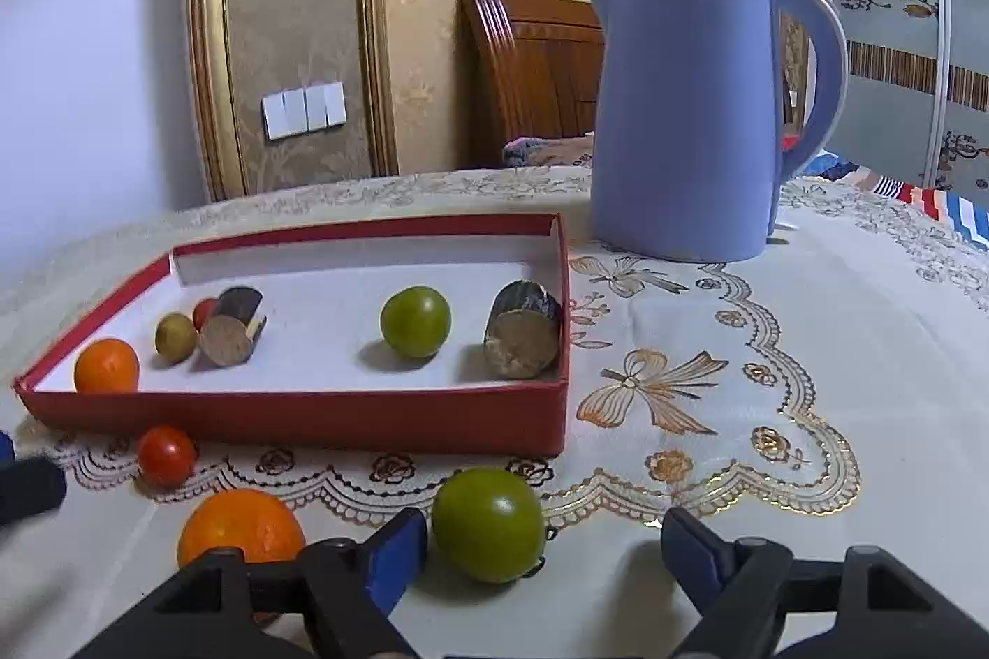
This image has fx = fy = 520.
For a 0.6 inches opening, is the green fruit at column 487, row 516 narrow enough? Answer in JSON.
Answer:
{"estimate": false}
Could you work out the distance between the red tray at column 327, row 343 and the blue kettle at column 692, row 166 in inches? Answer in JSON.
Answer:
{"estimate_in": 10}
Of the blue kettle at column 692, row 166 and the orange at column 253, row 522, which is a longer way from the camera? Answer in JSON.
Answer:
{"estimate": "blue kettle"}
